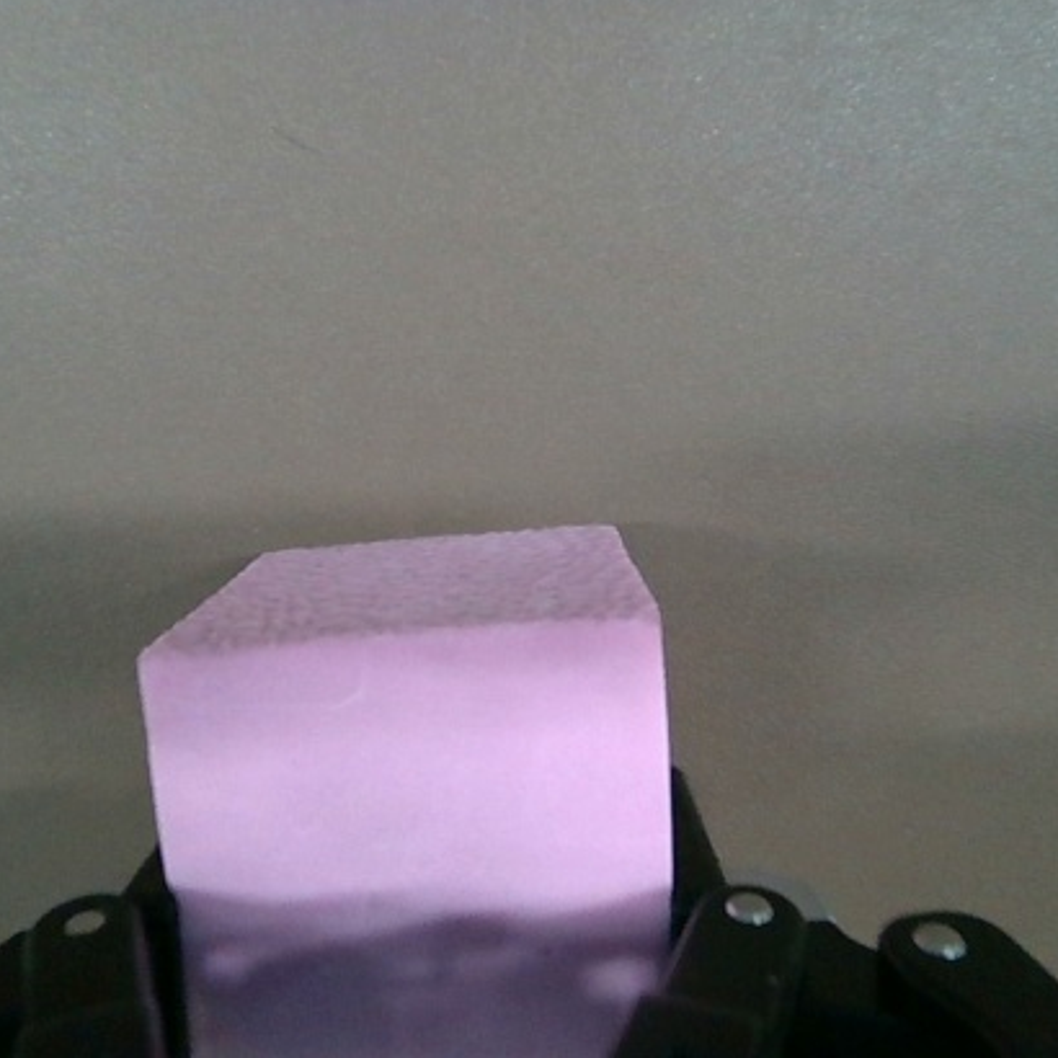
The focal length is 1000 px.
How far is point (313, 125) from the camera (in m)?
0.176
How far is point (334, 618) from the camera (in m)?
0.121
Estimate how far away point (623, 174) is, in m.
0.177
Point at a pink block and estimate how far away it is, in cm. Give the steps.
Location: (406, 734)
Opposite edges: (159, 824), (666, 786)
Span in pixels = sqrt((666 - 159)^2 + (824 - 786)^2) = 508 px
Actual span: about 5.8 cm
Depth = focal length * actual span / span in pixels = 1000 * 5.8 / 508 = 11.4 cm
